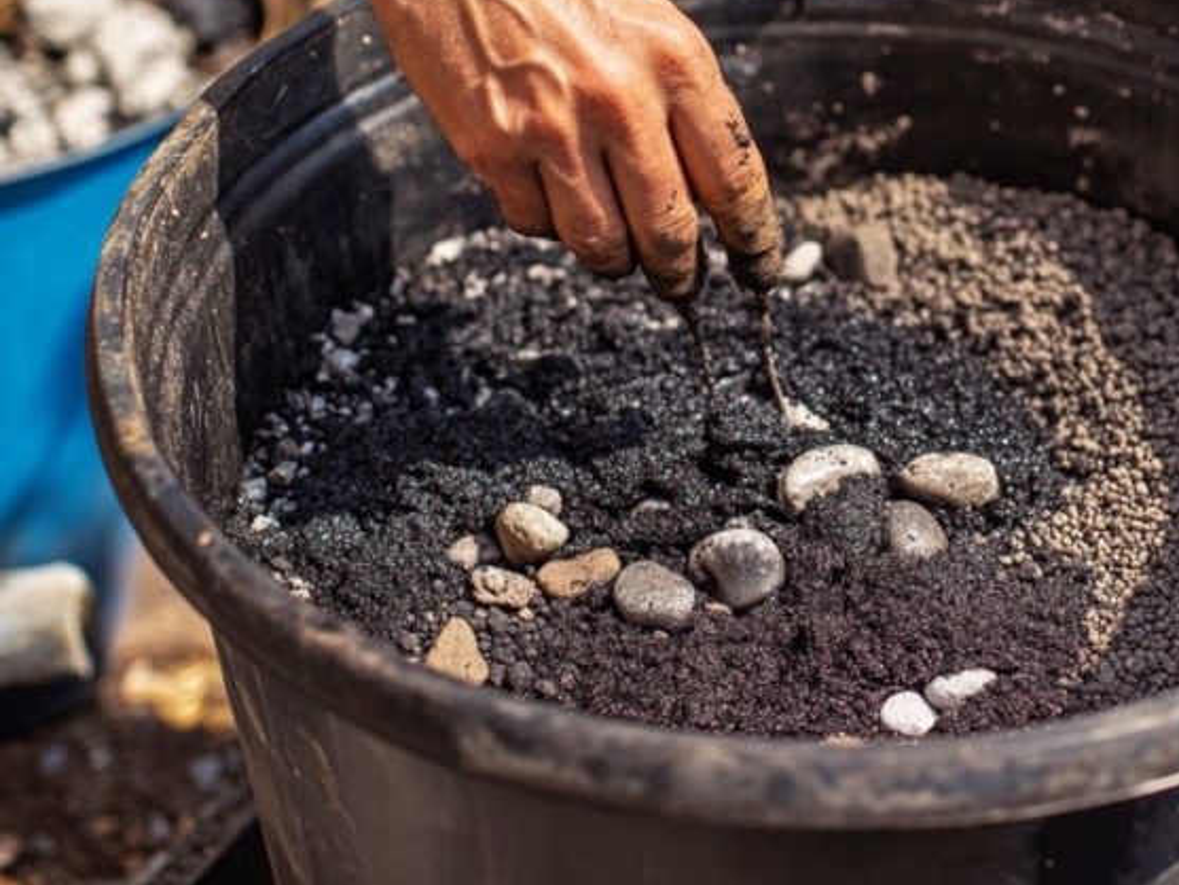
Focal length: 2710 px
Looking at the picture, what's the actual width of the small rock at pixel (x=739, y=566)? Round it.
3 cm.
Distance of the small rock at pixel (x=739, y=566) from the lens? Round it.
96 cm.
